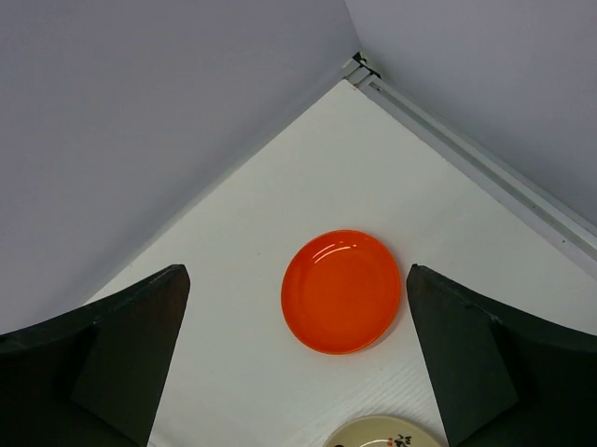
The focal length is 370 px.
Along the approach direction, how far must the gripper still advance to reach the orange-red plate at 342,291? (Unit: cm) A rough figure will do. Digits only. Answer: 15
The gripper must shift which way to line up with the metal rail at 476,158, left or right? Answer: right
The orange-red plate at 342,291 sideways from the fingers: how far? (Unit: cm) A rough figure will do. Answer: 6 to the right
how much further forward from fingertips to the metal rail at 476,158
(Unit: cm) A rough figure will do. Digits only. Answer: 28
